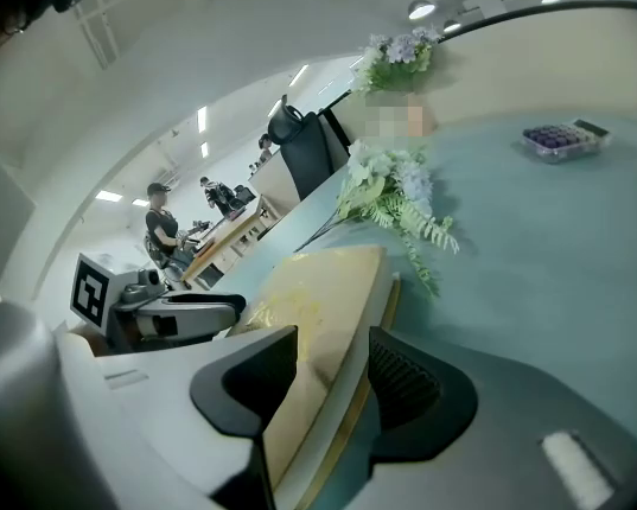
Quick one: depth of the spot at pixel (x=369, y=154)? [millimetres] 202 mm
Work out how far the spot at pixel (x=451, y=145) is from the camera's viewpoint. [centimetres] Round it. 29 cm
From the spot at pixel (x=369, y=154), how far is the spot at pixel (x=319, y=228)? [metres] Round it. 0.18 m
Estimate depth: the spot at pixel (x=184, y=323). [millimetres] 152 mm
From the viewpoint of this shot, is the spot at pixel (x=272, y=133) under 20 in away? no
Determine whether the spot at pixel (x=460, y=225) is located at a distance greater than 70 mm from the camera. yes
